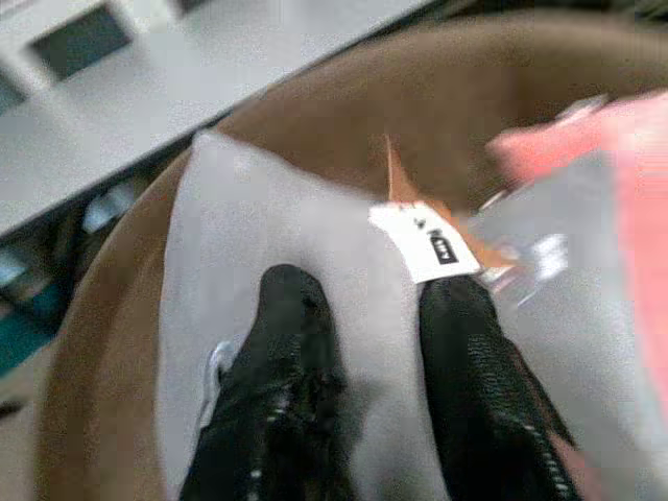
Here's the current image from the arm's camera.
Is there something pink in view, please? Yes, there is something pink on the right side.
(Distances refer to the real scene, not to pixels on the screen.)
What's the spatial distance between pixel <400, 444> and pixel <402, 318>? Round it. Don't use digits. Two centimetres.
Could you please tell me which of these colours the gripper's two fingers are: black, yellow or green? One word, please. Black
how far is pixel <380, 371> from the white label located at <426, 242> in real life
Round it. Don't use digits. Three centimetres.
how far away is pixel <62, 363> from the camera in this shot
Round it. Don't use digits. Forty-one centimetres.
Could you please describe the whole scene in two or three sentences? Two black gripper fingers reach over a smooth grey item inside what looks like a round brown container. A white tag with dark print and a pointed orange-brown piece lie near the right finger, and something pink is on the right. The picture is blurry, and a pale surface can be seen outside the container at the upper left.
